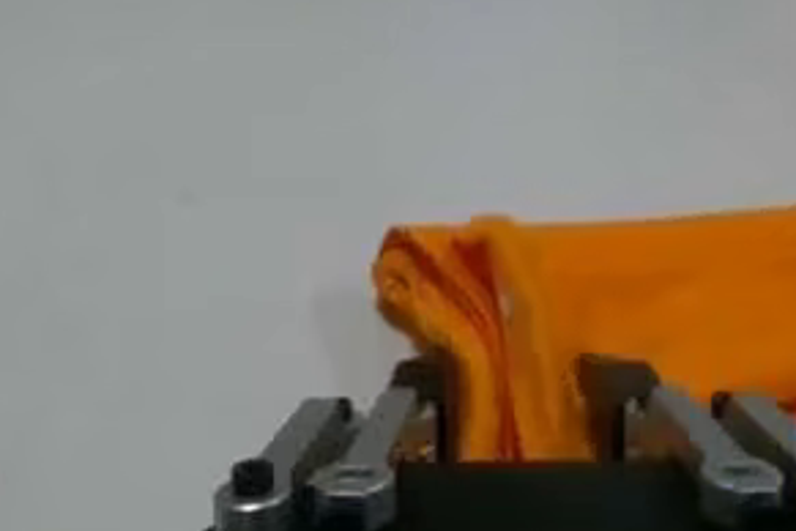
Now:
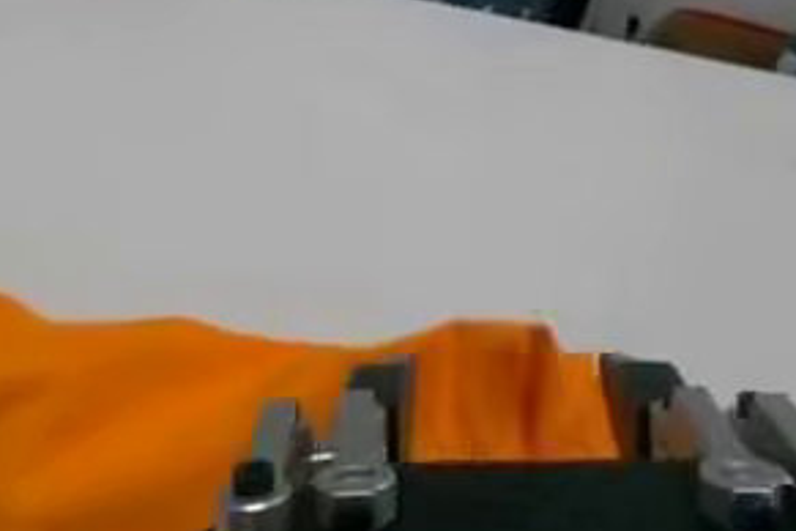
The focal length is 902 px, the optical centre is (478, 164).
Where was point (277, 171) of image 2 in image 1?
[482, 1]
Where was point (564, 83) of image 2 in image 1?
out of view
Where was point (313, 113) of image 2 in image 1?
out of view
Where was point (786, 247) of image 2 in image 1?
out of view
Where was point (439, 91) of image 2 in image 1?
out of view
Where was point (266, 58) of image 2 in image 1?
out of view
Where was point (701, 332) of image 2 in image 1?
out of view
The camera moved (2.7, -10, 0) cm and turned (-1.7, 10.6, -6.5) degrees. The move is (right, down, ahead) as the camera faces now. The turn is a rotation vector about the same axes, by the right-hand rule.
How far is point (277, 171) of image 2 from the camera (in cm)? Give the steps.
Match in image 1: (482, 1)
Lens distortion: small
With the camera's turn undone = (482, 1) rotated by (1.7, -10.6, 6.5) degrees = (334, -37)
Shift in y = -37 - 171 = -208 px
Pixels from centre = -37 - 164 = -201 px
Depth = (focal length · move down - pixels from centre · move ahead) / shift = (902 · (-10) - (-201) · 0) / (-208) = (-9020 - 0) / (-208) = -9020 / (-208) = 43.4 cm
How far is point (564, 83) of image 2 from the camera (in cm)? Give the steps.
Match in image 1: out of view, so can't triangulate
Depth by eye ≈ 62.6 cm
